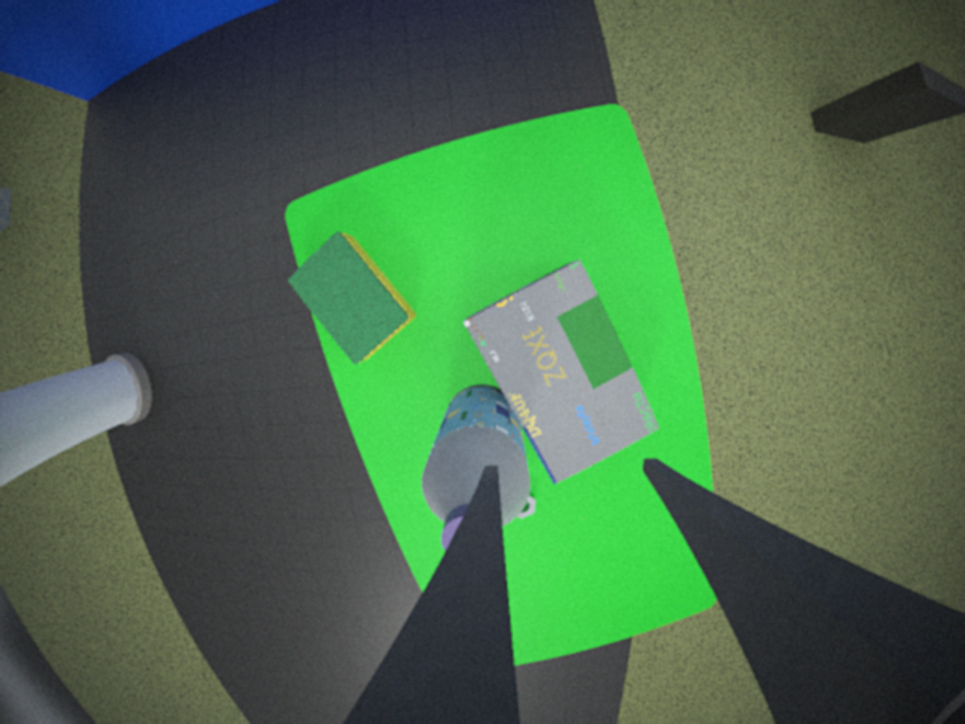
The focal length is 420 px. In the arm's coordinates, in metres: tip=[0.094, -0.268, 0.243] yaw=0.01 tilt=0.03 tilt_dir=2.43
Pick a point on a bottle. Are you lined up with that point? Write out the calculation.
Bottle: at (471, 450)
Where the gripper would land: (527, 362)
Offset right in the image ~ -0.039 m
Offset up in the image ~ -0.037 m
Image right, in the arm's axes = (cos(yaw), sin(yaw)) = (cos(0.01), sin(0.01)) = (1.000, 0.010)
Image up, in the arm's axes = (-sin(yaw), cos(yaw)) = (-0.010, 1.000)
Move = offset right * image right + offset up * image up = -0.039 * (1.000, 0.010) + (-0.037) * (-0.010, 1.000) = (-0.039, -0.037) m
Target = tip + move = (0.094, -0.268) + (-0.039, -0.037) = (0.055, -0.305) m
Length of the move = sqrt((-0.039)**2 + (-0.037)**2) = 0.054 m
Lined up (within 0.02 m)? 0.054 >= 0.02, so no
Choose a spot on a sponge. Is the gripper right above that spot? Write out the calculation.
Sponge: at (350, 297)
Where the gripper would land: (527, 362)
Offset right in the image ~ -0.147 m
Offset up in the image ~ 0.053 m
Image right, in the arm's axes = (cos(yaw), sin(yaw)) = (cos(0.01), sin(0.01)) = (1.000, 0.010)
Image up, in the arm's axes = (-sin(yaw), cos(yaw)) = (-0.010, 1.000)
Move = offset right * image right + offset up * image up = -0.147 * (1.000, 0.010) + 0.053 * (-0.010, 1.000) = (-0.148, 0.052) m
Target = tip + move = (0.094, -0.268) + (-0.148, 0.052) = (-0.054, -0.216) m
Length of the move = sqrt((-0.148)**2 + 0.052**2) = 0.157 m
Lined up (within 0.02 m)? 0.157 >= 0.02, so no
